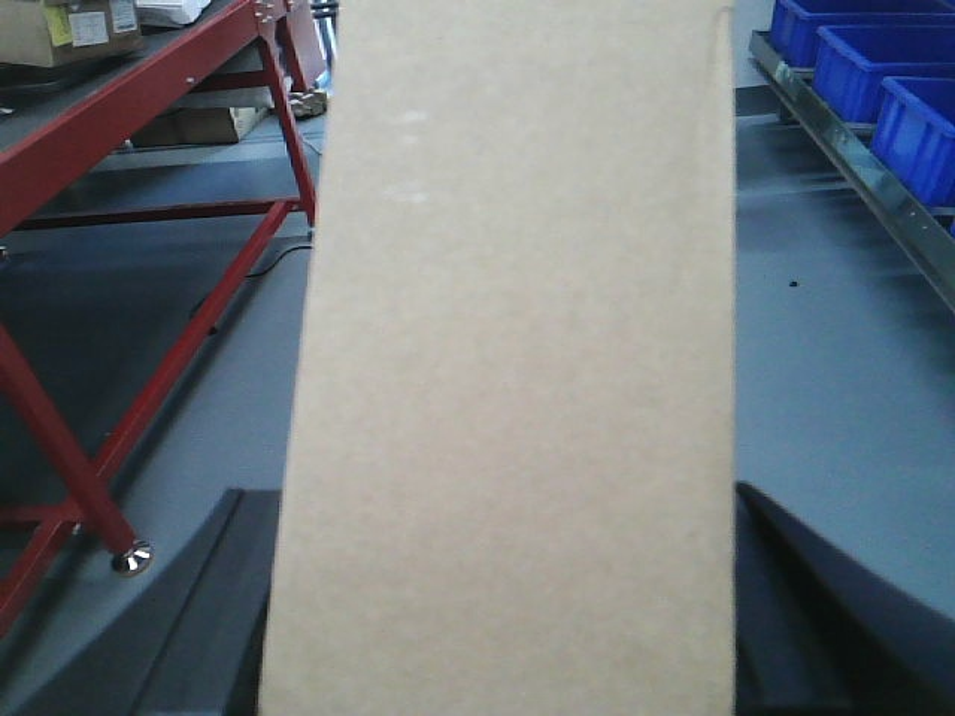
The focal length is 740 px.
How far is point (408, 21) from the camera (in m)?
0.087
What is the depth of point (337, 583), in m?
0.076
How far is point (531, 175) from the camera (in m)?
0.082
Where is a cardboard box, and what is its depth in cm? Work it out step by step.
Position in the image: (505, 537)
Edges: (300, 358), (731, 358)
Span in the image = 731 - 300 = 431 px
Real span ~ 4.5 cm
Depth = focal length * real span / span in the image = 740 * 4.5 / 431 = 7.7 cm
